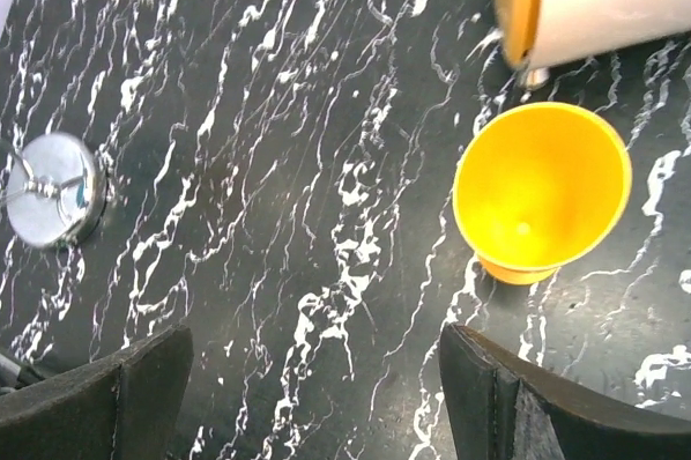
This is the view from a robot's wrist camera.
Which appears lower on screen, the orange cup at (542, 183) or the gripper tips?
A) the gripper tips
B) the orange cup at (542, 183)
A

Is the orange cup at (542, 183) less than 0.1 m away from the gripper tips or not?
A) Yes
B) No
B

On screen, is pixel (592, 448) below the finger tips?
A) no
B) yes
B

